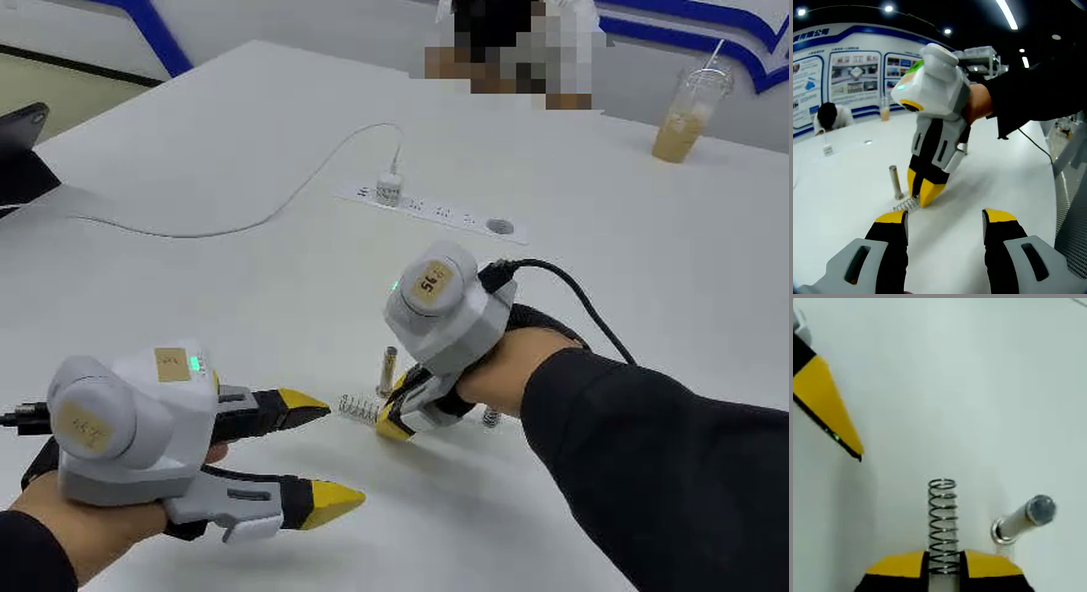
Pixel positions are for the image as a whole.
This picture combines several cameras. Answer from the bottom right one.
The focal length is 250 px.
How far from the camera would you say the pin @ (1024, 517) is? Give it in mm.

Roughly 83 mm

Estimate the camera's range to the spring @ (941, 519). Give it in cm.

Roughly 13.0 cm

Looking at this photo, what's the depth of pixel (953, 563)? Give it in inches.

Roughly 4.7 in

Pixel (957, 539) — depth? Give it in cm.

Roughly 12.8 cm

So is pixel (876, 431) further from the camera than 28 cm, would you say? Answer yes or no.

No

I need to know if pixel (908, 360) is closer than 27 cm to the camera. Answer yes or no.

Yes

